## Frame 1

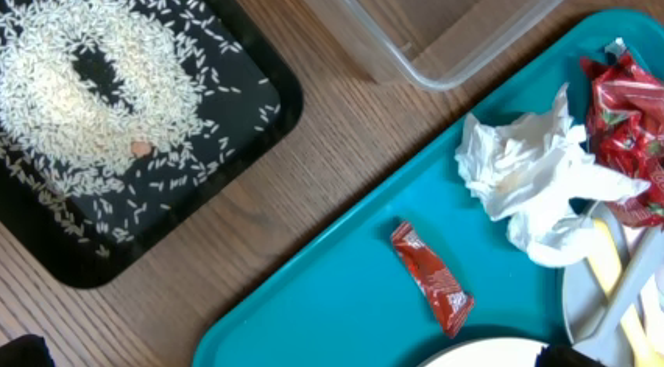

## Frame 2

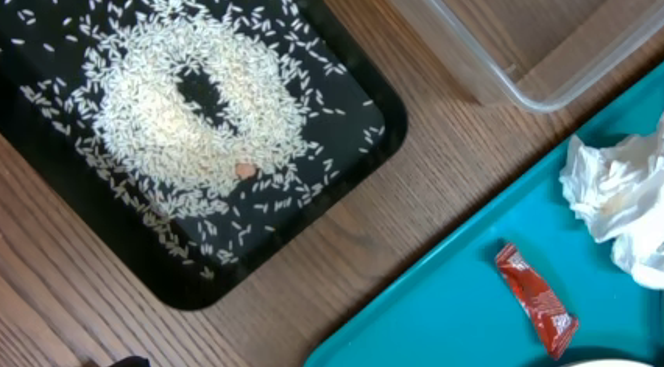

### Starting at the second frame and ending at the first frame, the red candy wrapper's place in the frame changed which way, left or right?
left

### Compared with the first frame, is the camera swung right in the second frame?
no

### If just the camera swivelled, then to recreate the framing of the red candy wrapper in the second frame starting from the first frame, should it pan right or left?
left

